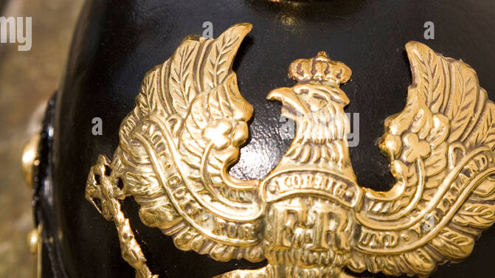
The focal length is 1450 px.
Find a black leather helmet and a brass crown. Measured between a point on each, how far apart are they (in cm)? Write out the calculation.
Black leather helmet: at (314, 200), depth ≈ 42.0 cm
Brass crown: at (319, 70), depth ≈ 43.1 cm
Gap in the image plane ≈ 3.8 cm
Depth gap = 43.1 - 42.0 = 1.1 cm
Total distance = √(gap in the image plane² + depth gap²) = √(3.8² + 1.1²) = 4.0 cm
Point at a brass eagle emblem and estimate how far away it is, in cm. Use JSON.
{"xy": [305, 214], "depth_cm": 42.0}
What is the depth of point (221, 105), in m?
0.43
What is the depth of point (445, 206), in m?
0.43
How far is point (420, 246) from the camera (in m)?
0.43
